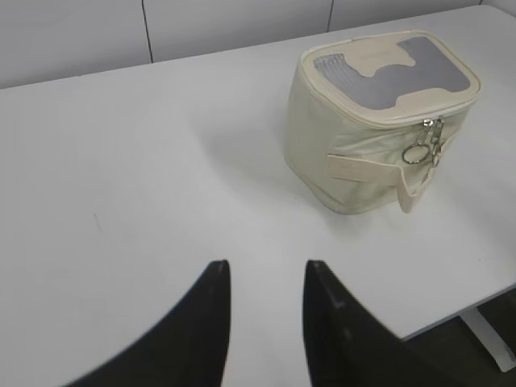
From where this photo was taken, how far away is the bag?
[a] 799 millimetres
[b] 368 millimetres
[b] 368 millimetres
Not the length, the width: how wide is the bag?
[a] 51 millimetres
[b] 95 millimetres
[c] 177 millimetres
[c] 177 millimetres
